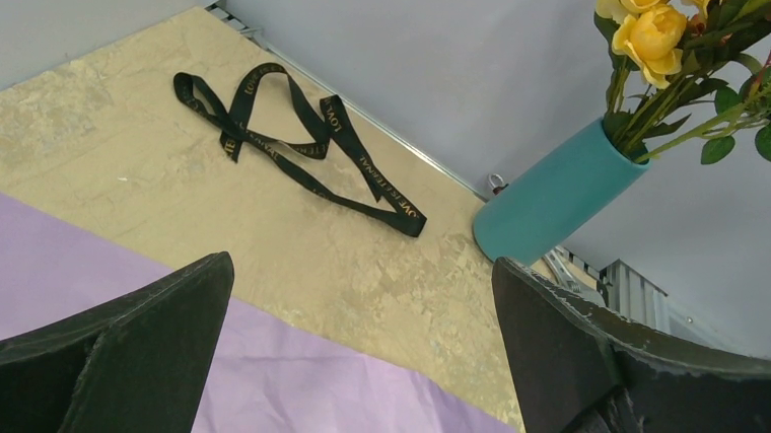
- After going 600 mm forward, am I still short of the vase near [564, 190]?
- No
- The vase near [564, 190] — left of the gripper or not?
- No
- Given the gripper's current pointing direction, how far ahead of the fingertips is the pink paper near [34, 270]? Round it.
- That'd be 0.10 m.
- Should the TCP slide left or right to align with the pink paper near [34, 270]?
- Left.
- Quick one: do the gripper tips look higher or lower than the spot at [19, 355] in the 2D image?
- In the 2D image, the gripper tips appear higher than the spot at [19, 355].
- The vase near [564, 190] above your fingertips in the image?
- Yes.
